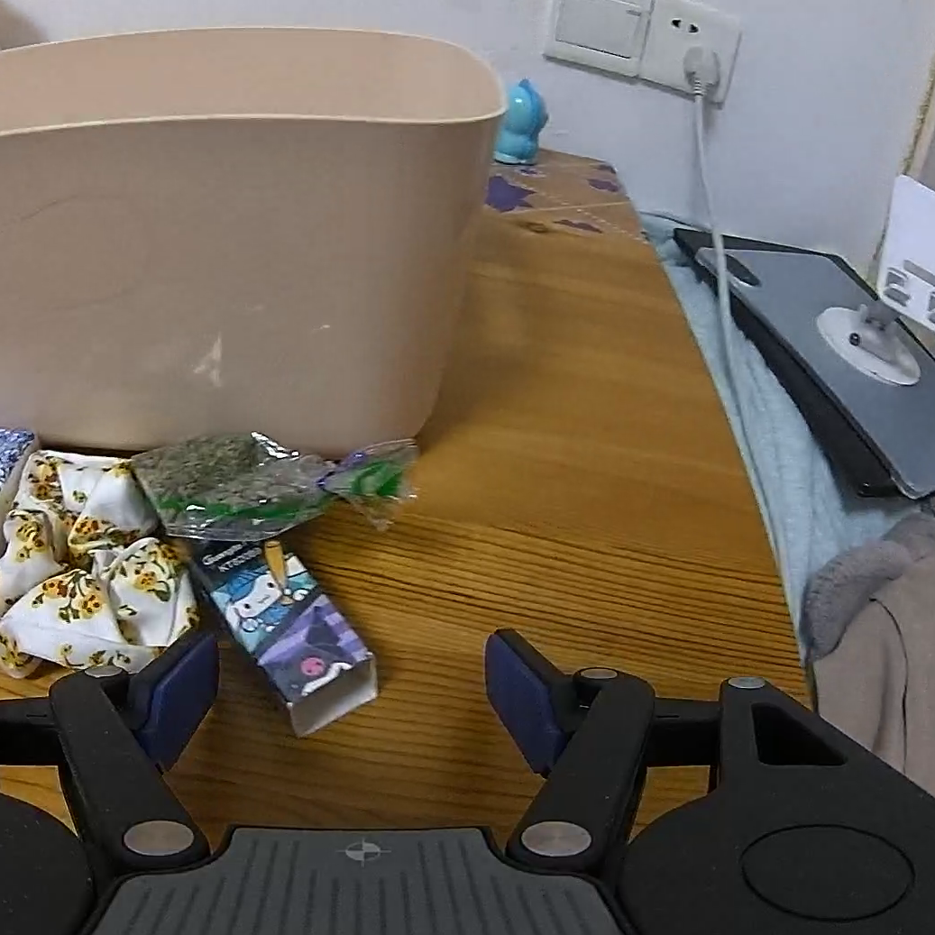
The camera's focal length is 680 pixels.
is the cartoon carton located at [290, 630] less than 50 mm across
Yes
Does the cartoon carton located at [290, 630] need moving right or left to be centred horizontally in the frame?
right
